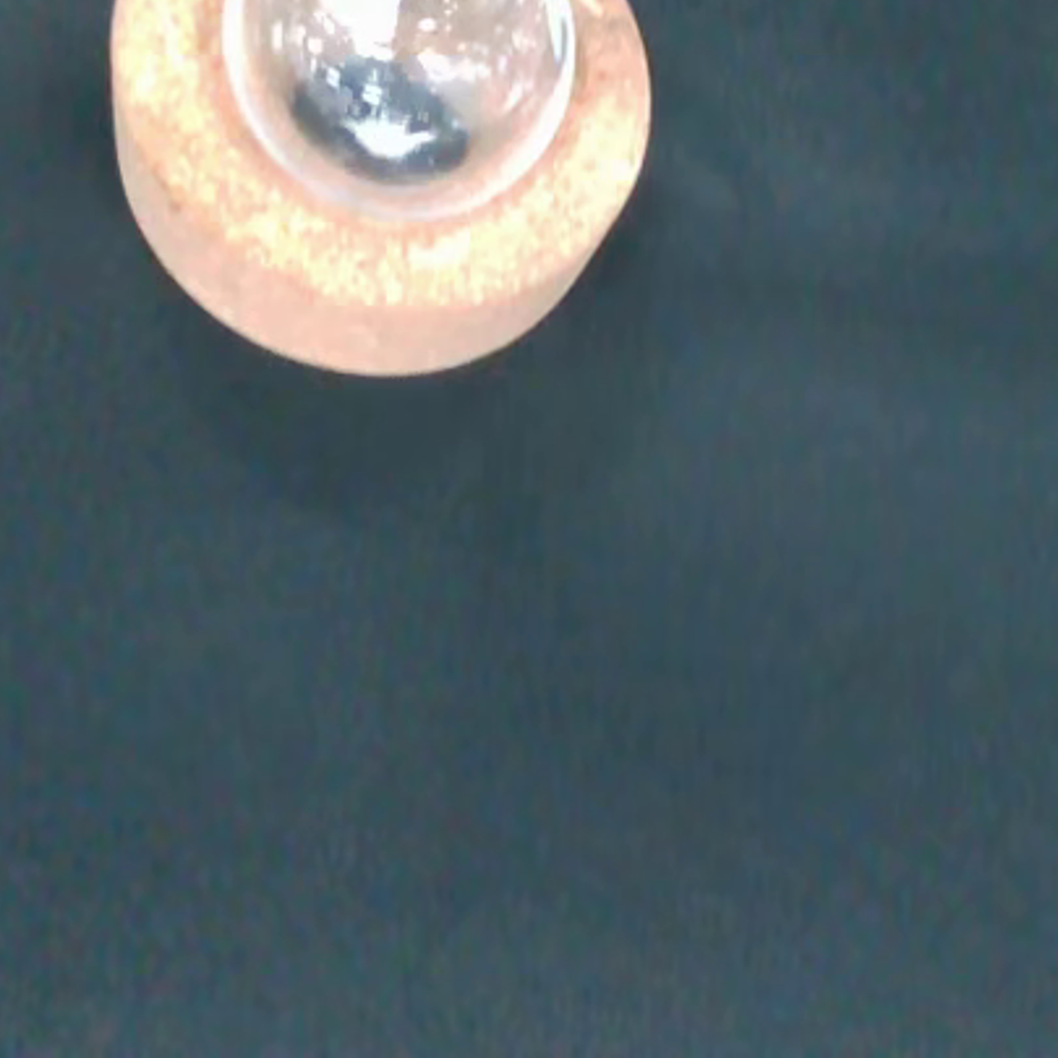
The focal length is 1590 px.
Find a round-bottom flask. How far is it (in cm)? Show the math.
Position in the image: (395, 1)
Edges: (225, 11), (570, 11)
Apparent size = 570 - 225 = 345 px
Actual size: about 4.9 cm
Distance = focal length * actual size / apparent size = 1590 * 4.9 / 345 = 22.6 cm
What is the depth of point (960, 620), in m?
0.268
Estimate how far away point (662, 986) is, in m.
0.236
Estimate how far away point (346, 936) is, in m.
0.226
